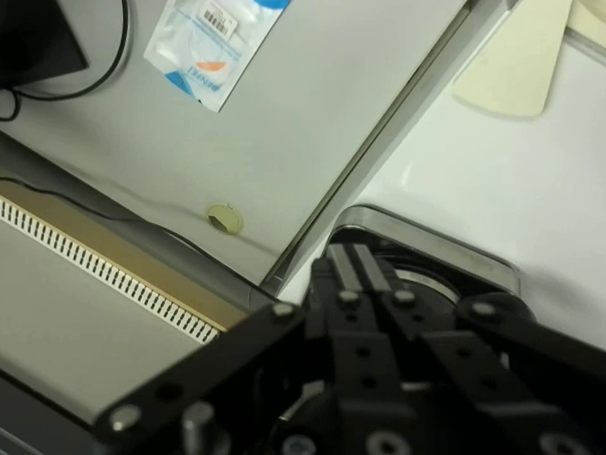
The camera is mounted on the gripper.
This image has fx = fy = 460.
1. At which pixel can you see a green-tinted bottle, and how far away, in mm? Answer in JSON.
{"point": null, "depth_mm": null}
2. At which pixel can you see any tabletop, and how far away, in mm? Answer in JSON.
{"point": [605, 208], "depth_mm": 437}
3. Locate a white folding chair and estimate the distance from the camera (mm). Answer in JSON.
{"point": null, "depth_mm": null}
